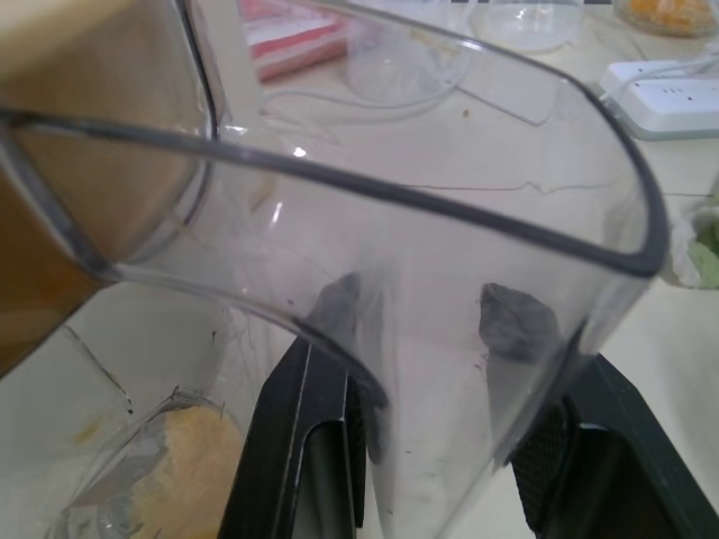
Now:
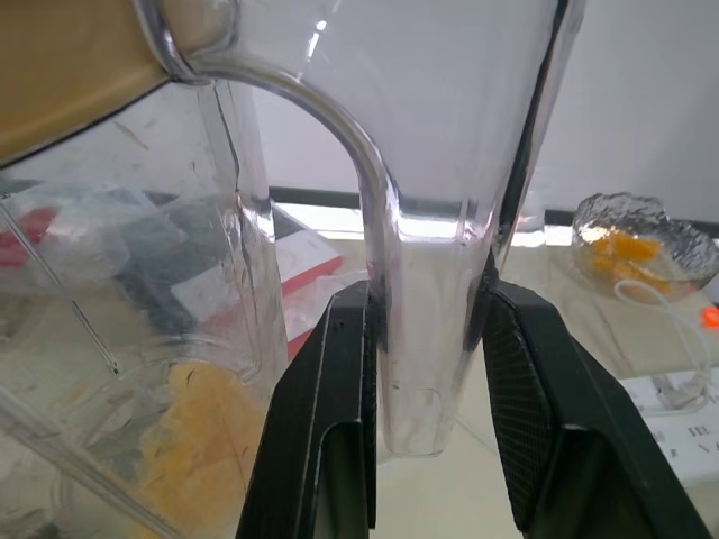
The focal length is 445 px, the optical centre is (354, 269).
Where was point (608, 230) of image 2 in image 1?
out of view
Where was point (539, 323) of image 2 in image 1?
on the gripper
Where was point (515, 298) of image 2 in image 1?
on the gripper
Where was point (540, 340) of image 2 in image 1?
on the gripper
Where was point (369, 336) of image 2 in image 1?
on the gripper
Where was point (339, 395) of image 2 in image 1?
on the gripper
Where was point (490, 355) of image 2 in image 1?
on the gripper
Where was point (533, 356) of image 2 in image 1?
on the gripper
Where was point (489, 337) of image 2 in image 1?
on the gripper
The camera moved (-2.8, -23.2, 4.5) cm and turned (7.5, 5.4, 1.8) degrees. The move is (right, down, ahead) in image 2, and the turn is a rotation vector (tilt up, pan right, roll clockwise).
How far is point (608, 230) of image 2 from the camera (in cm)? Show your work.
In image 1: out of view, so can't triangulate
Depth by eye ≈ 54.3 cm
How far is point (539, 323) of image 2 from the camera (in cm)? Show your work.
In image 1: it moves with the camera, so can't triangulate
Depth by eye ≈ 7.1 cm
